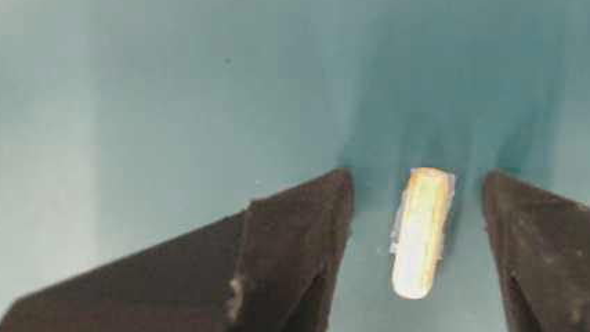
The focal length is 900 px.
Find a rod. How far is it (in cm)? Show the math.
Location: (420, 231)
Edge pixels: (403, 298), (435, 168)
Size in the image = sqrt((435 - 403)**2 + (298 - 168)**2) = 134 px
Physical size ~ 2.5 cm
Distance = focal length * physical size / size in the image = 900 * 2.5 / 134 = 16.8 cm
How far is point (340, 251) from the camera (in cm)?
16.1
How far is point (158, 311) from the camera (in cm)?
9.0
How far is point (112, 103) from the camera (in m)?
0.167
